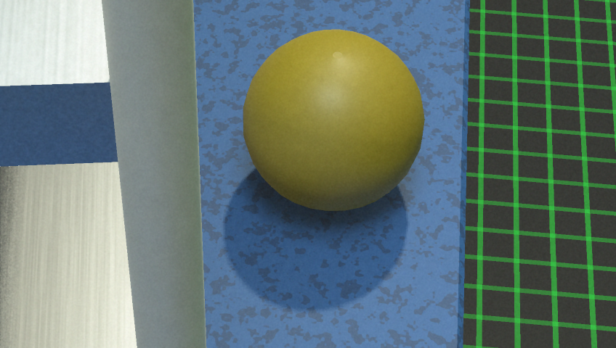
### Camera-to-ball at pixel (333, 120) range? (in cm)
42.3 cm

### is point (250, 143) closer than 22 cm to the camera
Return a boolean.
false

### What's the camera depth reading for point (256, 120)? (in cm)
43.6 cm

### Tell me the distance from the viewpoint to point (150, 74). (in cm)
19.4 cm

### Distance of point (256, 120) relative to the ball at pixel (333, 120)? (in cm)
2.7 cm

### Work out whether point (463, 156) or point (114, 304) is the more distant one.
point (463, 156)

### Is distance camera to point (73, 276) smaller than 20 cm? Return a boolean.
false

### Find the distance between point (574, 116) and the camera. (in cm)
163.8 cm

